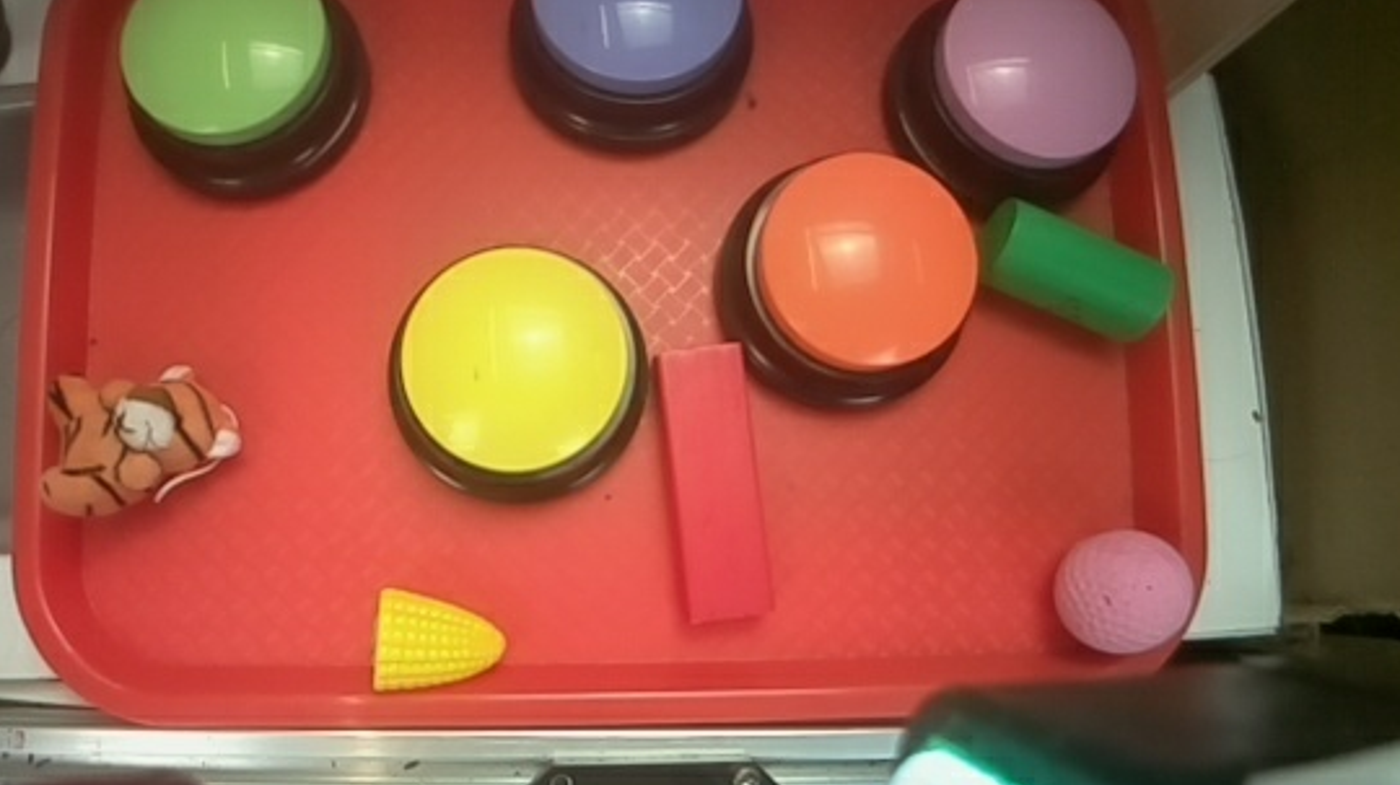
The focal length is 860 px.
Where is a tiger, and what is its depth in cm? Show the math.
Pixel: (133, 441)
Edges: (64, 448), (240, 432)
Span in the image = √((240 − 64)² + (448 − 432)²) = 177 px
True span ≈ 5.4 cm
Depth = focal length × true span / span in the image = 860 × 5.4 / 177 = 26.2 cm
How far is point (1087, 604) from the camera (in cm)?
27.4
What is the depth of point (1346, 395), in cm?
28.2
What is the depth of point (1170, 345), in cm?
28.4
